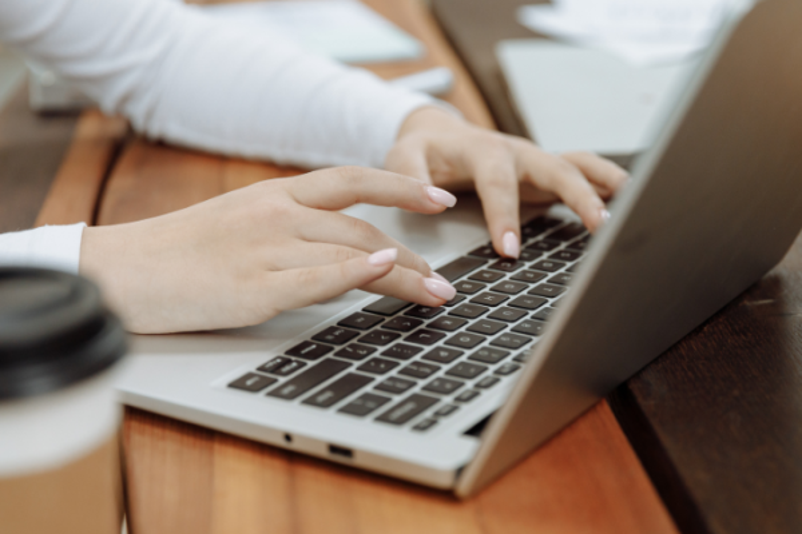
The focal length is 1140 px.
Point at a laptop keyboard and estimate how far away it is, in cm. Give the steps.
Pixel: (432, 339)
Edges: (231, 387), (587, 243)
Span in the image = √((587 − 231)² + (387 − 243)²) = 384 px
Actual span ≈ 17.7 cm
Distance = focal length × actual span / span in the image = 1140 × 17.7 / 384 = 52.5 cm
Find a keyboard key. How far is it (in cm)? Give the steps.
Pixel: (309, 379)
Edges: (268, 395), (346, 362)
Span in the image = √((346 − 268)² + (395 − 362)²) = 85 px
Actual span ≈ 3.8 cm
Distance = focal length × actual span / span in the image = 1140 × 3.8 / 85 = 51.0 cm
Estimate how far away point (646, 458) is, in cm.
48.8
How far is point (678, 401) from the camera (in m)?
0.505
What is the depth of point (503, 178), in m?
0.662
